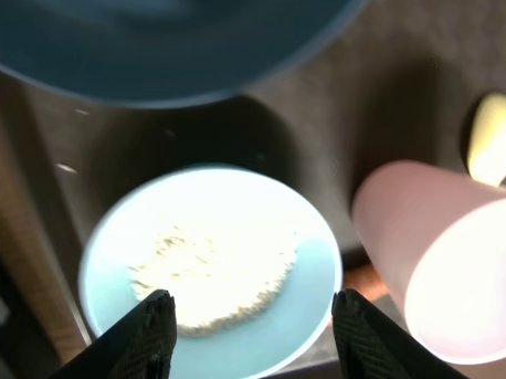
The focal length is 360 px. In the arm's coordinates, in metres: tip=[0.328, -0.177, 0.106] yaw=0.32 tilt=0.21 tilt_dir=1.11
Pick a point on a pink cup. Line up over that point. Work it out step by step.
Pink cup: pixel (463, 303)
Spot straight below the gripper: (221, 187)
Error right in the picture ≈ 0.107 m
Error up in the picture ≈ -0.043 m
Picture right, in the arm's axes = (cos(yaw), sin(yaw)) = (cos(0.32), sin(0.32)) = (0.949, 0.315)
Picture up, in the arm's axes = (-sin(yaw), cos(yaw)) = (-0.315, 0.949)
Move = error right * picture right + error up * picture up = 0.107 * (0.949, 0.315) + (-0.043) * (-0.315, 0.949) = (0.115, -0.007) m
Target = tip + move = (0.328, -0.177) + (0.115, -0.007) = (0.443, -0.184) m
Distance to move = sqrt(0.115^2 + (-0.007)^2) = 0.115 m
Already lined up (within 0.02 m)? 0.115 >= 0.02, so no
